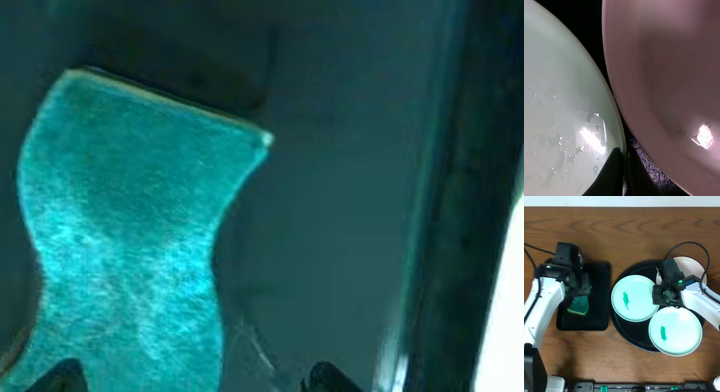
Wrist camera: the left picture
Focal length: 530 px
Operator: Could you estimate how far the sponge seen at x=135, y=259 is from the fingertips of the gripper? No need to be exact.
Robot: Approx. 3 in
